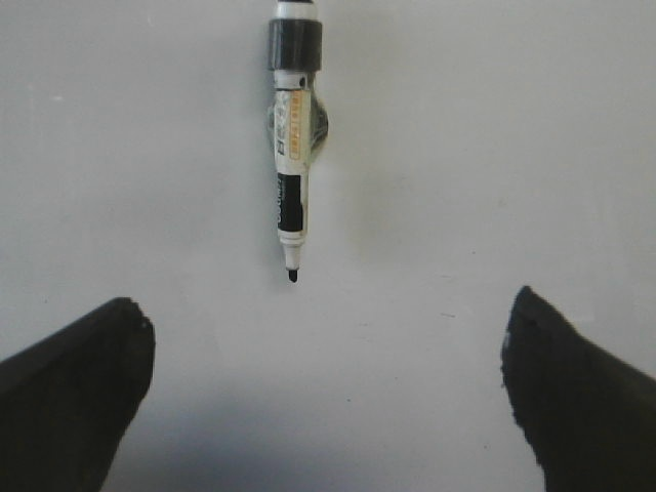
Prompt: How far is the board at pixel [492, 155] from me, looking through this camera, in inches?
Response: Around 10.0 inches.

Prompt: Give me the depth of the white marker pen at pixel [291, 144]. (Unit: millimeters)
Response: Around 236 millimeters.

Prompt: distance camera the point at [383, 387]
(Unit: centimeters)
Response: Around 31.0 centimeters.

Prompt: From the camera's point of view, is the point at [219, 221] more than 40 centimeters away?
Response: No.

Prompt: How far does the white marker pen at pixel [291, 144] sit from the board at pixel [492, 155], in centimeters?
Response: Around 10.2 centimeters.

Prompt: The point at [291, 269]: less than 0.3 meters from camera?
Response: Yes.

